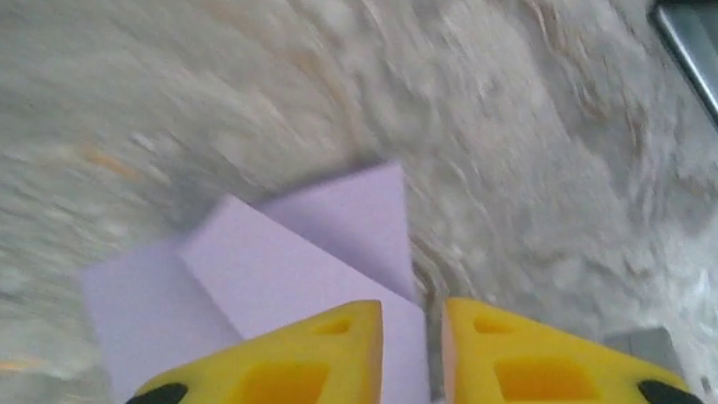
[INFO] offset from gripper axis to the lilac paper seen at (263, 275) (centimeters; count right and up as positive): [-4.2, -3.7]
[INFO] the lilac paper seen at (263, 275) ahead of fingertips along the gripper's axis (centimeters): 5.5
